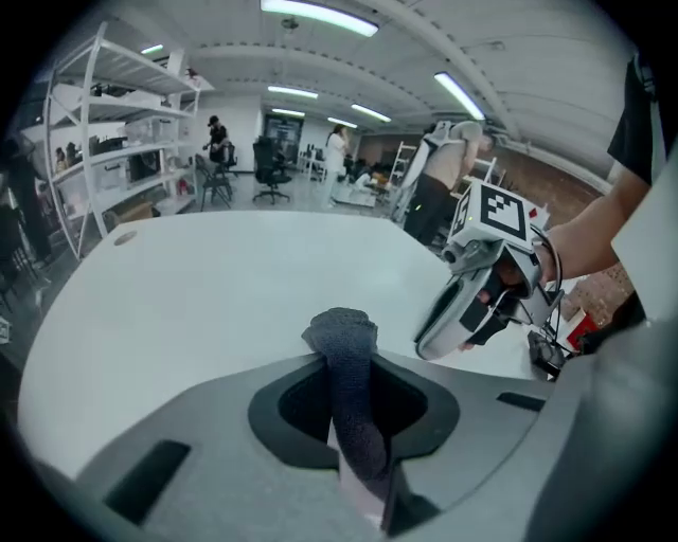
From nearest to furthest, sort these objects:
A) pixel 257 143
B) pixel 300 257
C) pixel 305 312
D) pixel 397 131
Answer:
pixel 305 312
pixel 300 257
pixel 257 143
pixel 397 131

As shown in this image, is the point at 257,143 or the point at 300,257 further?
the point at 257,143

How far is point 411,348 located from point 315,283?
0.476 ft

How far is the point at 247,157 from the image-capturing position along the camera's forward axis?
4.274m

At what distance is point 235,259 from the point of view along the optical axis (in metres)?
0.207

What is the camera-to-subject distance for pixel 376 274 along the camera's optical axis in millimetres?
265

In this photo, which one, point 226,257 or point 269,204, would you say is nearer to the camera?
point 226,257

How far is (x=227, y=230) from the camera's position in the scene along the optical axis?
258mm

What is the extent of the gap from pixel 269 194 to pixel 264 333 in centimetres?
351.7

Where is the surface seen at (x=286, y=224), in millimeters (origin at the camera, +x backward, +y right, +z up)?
(-329, -124, 99)

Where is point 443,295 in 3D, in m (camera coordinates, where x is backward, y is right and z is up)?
(-0.172, 0.119, -0.030)

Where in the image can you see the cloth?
(344, 339)

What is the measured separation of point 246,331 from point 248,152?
6.505 metres

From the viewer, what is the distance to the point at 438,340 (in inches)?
5.13

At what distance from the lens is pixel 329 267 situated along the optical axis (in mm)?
249

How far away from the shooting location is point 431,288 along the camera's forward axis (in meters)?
0.276

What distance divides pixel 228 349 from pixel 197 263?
14.6 centimetres

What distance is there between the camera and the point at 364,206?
3.928 m
